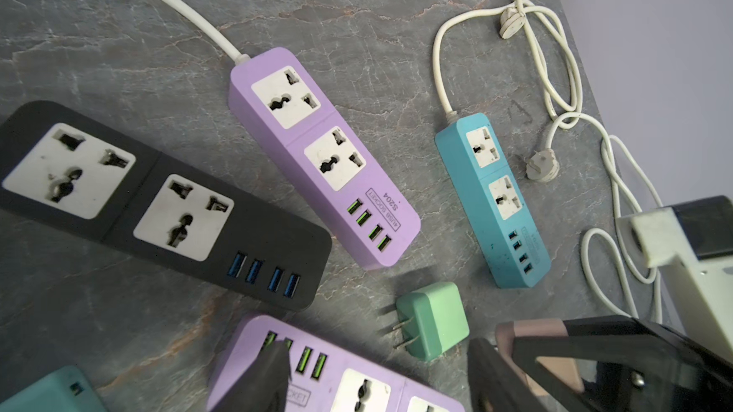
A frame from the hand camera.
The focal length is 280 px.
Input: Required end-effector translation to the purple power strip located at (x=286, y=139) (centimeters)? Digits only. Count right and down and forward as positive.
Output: -5.4, -3.7, +11.6
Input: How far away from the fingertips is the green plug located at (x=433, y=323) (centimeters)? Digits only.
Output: 12.3
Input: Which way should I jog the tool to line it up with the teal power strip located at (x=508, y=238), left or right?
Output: right
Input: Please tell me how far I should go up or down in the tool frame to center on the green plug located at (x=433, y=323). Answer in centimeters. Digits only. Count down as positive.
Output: +8.0
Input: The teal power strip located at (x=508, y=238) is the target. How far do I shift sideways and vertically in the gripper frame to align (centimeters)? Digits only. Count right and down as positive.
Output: +12.4, +5.7
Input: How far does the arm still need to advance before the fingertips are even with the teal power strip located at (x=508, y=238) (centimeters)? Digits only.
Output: 14.8
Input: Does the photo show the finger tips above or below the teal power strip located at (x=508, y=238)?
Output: below
